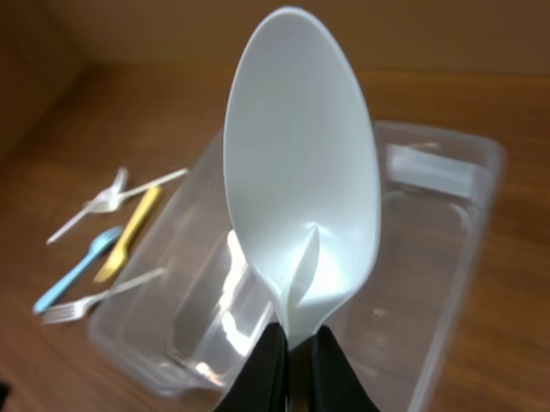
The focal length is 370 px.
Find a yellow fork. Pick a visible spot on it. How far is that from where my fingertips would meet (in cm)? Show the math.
Where the fingertips would meet: at (297, 341), depth ≈ 9.5 cm
Yellow fork: at (119, 255), depth ≈ 51.3 cm
Ahead = object depth - fingertip depth = 51.3 - 9.5 = 41.8 cm
Right of the fingertips ≈ -24.7 cm
Down from the fingertips ≈ 3.6 cm
Straight-line distance = sqrt(ahead^2 + right^2 + down^2) = sqrt(41.8^2 + (-24.7)^2 + 3.6^2) = 48.7 cm
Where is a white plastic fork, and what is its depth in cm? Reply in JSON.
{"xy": [65, 313], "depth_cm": 49.7}
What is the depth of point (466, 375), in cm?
32.3
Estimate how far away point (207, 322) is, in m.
0.43
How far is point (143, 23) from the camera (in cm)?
68.4
